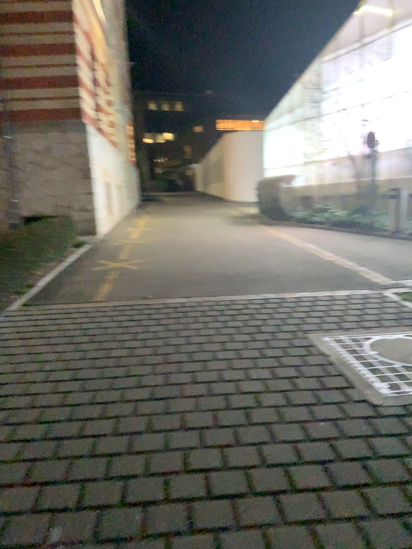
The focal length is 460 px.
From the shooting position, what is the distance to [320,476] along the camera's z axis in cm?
221

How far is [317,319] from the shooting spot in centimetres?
463

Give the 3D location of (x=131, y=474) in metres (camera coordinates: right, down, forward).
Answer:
(-0.37, 1.02, 2.26)

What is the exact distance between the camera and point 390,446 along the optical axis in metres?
2.45

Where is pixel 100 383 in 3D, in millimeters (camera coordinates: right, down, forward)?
(-751, 832, 3293)

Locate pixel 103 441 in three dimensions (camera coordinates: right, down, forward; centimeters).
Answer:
(-57, 97, 255)

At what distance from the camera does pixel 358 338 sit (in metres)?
4.03

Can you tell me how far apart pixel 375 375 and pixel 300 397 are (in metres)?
0.66

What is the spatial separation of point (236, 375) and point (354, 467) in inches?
49.1

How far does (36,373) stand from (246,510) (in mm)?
2106

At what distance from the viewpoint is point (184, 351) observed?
153 inches

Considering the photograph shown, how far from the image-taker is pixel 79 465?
2338 mm

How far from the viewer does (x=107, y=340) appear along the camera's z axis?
13.6 ft

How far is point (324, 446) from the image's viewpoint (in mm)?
2465

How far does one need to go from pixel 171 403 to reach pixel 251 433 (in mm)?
614

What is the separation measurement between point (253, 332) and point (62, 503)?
2.54m

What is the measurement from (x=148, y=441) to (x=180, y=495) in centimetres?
49

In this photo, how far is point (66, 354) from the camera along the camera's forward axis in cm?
386
